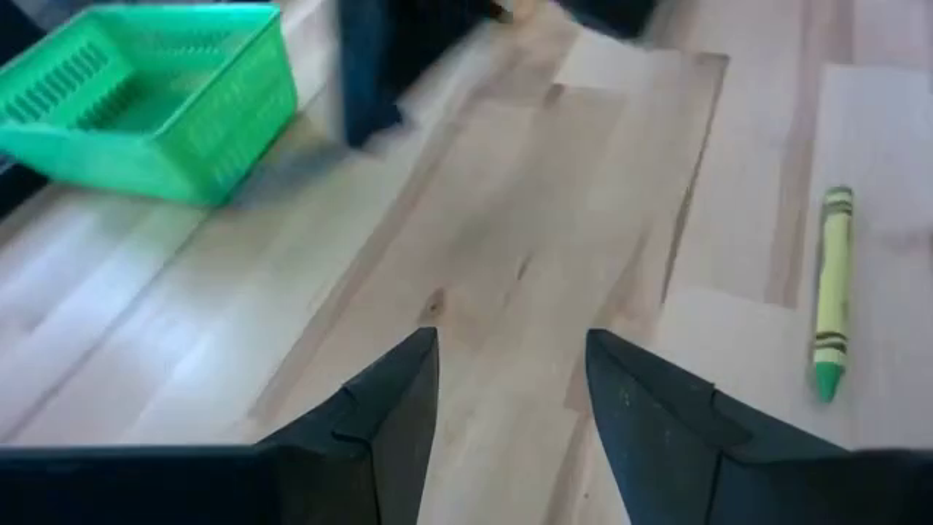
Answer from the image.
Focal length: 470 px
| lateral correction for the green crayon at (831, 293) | right |
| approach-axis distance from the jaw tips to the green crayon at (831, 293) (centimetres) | 6 |
